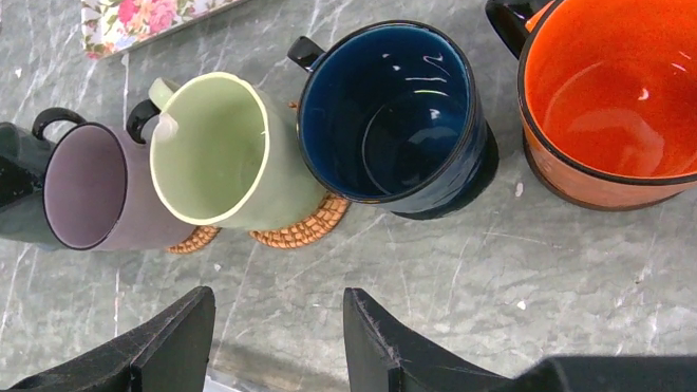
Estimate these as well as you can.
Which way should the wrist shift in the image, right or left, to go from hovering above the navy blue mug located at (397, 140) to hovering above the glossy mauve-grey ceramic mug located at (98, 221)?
Left.

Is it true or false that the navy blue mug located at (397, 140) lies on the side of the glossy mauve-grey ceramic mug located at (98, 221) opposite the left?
True.

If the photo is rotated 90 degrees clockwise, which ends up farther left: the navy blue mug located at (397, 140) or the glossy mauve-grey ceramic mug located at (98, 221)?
The glossy mauve-grey ceramic mug.

